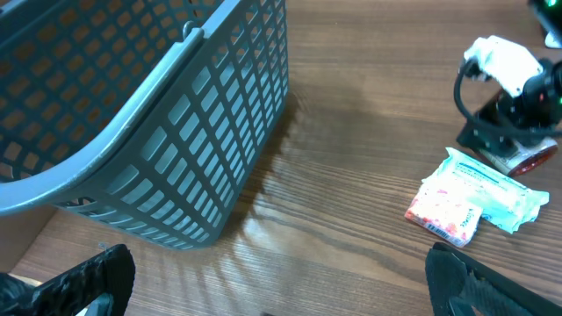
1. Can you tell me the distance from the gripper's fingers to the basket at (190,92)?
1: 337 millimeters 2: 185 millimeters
2
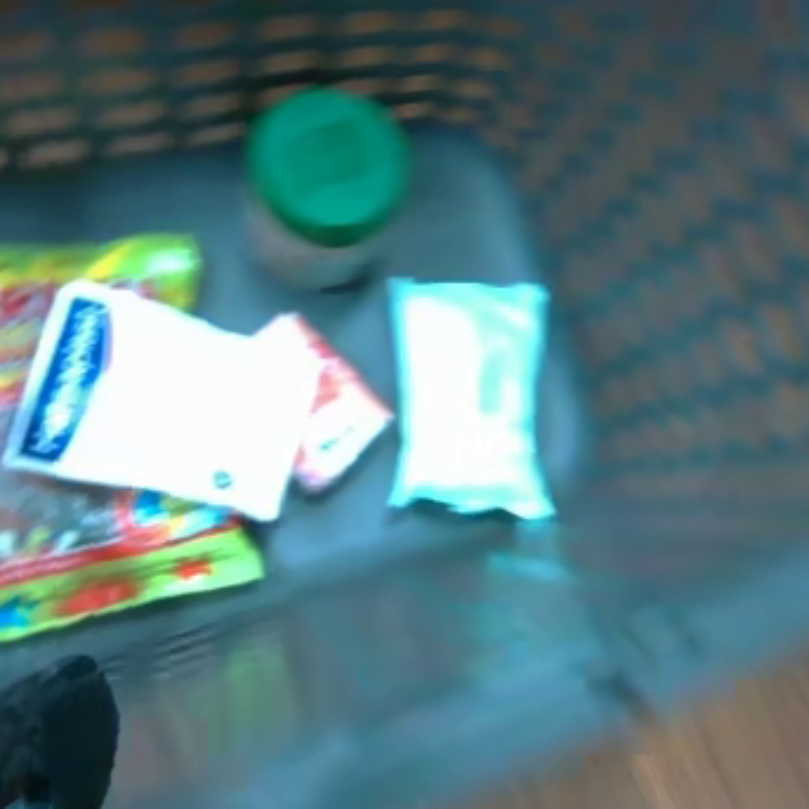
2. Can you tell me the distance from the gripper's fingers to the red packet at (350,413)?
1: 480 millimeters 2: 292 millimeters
2
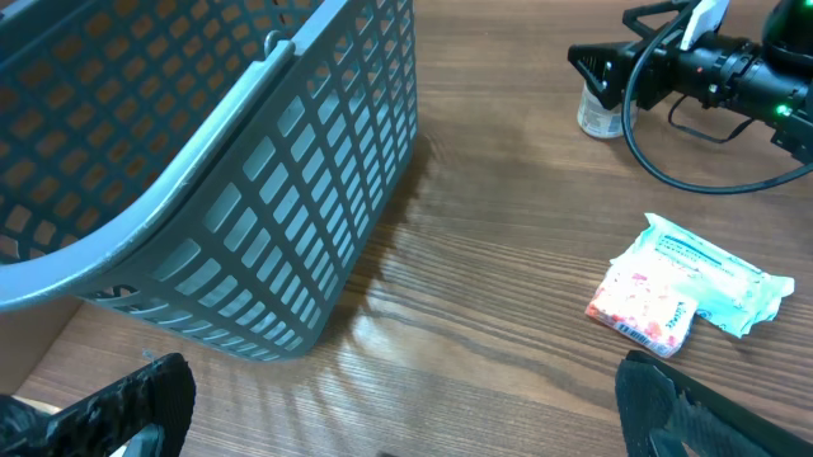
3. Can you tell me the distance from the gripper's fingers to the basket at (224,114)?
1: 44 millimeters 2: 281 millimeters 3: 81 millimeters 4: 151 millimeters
4
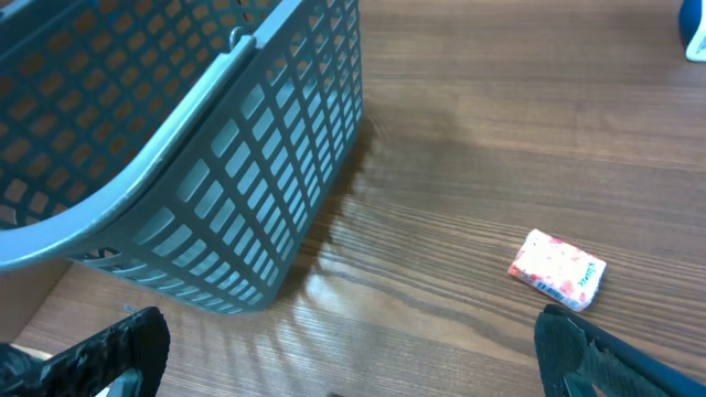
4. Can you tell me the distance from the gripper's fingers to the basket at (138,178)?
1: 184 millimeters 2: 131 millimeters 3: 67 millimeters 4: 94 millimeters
2
